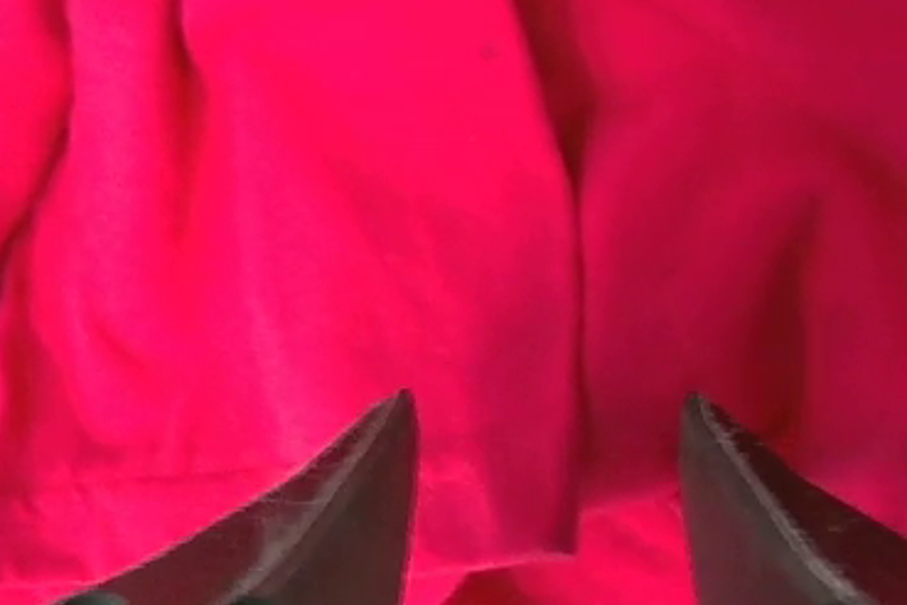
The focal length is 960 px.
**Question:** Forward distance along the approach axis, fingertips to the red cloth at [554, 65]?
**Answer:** Estimated 5.2 centimetres.

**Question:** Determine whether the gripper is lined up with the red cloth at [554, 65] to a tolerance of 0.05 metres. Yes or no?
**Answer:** Yes

